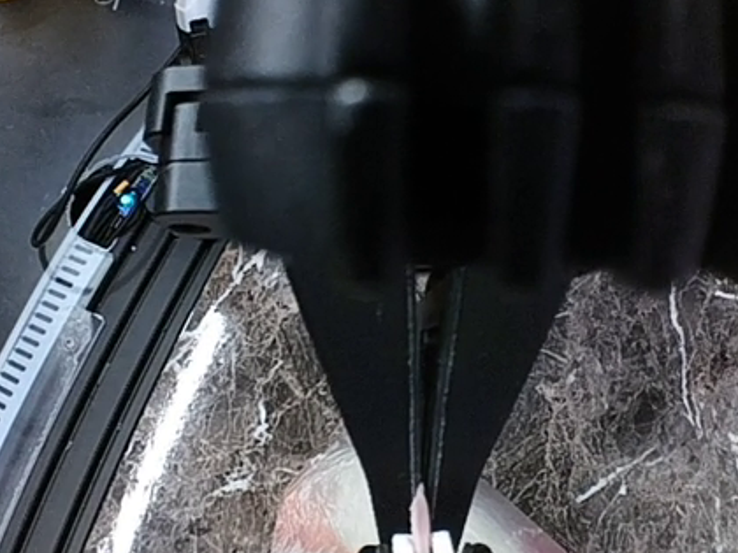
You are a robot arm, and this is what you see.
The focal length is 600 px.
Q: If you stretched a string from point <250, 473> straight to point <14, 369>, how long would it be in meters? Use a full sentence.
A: The distance of point <250, 473> from point <14, 369> is about 0.197 metres.
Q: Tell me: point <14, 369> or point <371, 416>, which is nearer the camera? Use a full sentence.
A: Looking at point <14, 369> and point <371, 416>, the camera sits closer to point <371, 416>.
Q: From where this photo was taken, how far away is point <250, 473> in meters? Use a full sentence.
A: Point <250, 473> lies at roughly 0.394 metres from the camera.
